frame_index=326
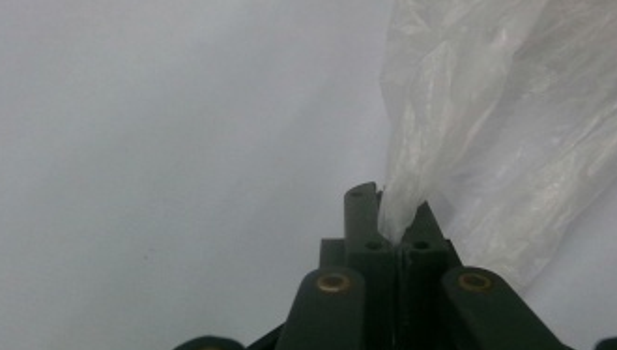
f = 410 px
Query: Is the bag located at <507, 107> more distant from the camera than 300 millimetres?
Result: No
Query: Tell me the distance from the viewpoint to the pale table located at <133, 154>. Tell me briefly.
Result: 158 millimetres, roughly.
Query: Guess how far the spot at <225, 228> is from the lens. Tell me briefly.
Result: Close to 141 millimetres.
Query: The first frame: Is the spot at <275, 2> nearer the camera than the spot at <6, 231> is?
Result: No
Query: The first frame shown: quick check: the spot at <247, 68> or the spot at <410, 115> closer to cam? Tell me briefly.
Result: The spot at <410, 115>, it seems.
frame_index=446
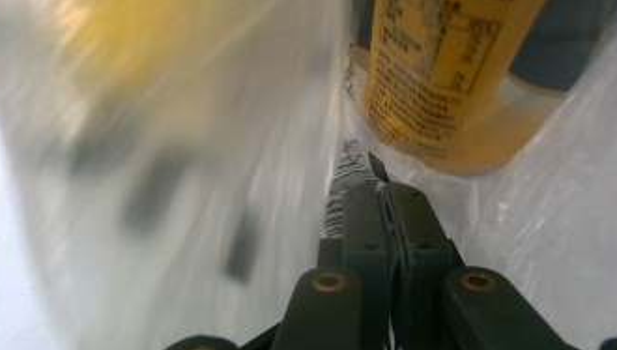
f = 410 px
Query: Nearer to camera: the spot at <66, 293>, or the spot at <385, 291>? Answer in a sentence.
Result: The spot at <385, 291> is nearer.
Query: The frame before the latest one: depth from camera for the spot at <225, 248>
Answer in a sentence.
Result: I'd estimate 139 millimetres.
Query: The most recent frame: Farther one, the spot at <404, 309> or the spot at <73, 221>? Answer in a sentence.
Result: That would be the spot at <73, 221>.
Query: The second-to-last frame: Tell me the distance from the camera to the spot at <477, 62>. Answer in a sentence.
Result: It's roughly 145 millimetres from the lens.
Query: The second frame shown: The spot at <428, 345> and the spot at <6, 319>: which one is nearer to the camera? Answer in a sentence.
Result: It looks like the spot at <428, 345> is nearer.
